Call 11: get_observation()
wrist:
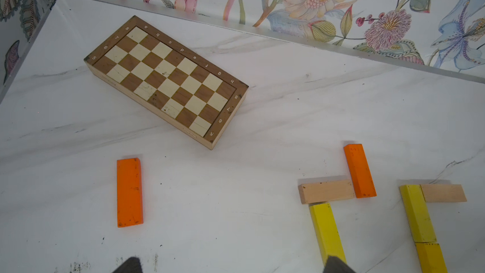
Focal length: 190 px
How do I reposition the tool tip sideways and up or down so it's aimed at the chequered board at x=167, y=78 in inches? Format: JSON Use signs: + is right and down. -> {"right_in": -4.2, "down_in": -2.2}
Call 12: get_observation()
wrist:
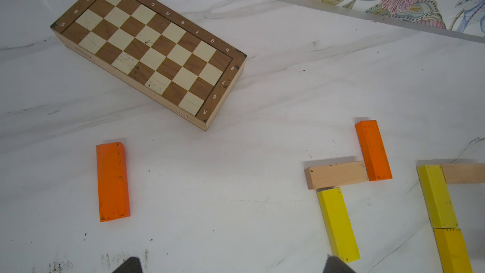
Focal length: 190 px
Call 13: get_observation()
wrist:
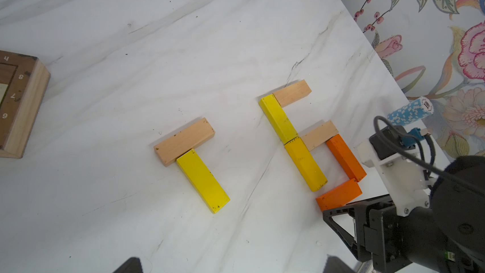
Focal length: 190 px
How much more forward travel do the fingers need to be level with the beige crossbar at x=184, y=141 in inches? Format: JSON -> {"answer_in": 7.9}
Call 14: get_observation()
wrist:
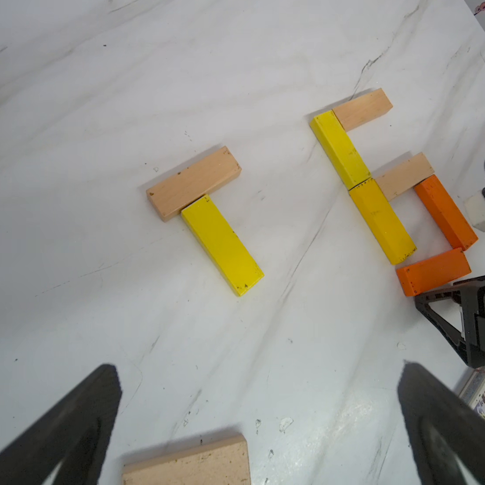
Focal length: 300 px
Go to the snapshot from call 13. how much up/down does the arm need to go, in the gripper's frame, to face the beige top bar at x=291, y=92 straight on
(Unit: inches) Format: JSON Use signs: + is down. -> {"down_in": -1.1}
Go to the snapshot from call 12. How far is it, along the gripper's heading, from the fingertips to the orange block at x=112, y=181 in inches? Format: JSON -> {"answer_in": 5.3}
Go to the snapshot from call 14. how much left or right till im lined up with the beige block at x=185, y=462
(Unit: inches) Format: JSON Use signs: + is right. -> {"right_in": -2.1}
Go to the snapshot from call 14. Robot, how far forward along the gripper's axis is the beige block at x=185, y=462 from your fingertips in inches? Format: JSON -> {"answer_in": 2.1}
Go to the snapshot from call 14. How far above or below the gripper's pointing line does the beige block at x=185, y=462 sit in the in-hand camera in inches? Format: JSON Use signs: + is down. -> {"down_in": 6.2}
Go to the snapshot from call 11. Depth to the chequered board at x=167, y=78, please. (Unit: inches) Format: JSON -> {"answer_in": 12.3}
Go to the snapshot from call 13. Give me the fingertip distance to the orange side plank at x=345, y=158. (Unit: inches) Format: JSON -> {"answer_in": 13.5}
